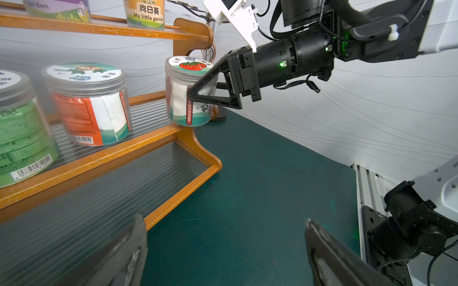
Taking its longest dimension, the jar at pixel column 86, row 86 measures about 10.9 cm.
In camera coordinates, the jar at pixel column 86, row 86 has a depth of 18.5 cm.
